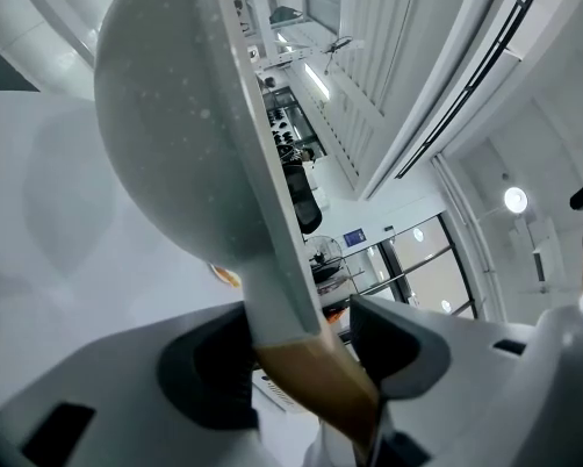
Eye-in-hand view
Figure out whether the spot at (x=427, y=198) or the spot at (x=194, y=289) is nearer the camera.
The spot at (x=194, y=289).
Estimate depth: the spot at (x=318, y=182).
3.92 meters.
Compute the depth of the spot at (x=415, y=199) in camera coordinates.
3.57 meters.
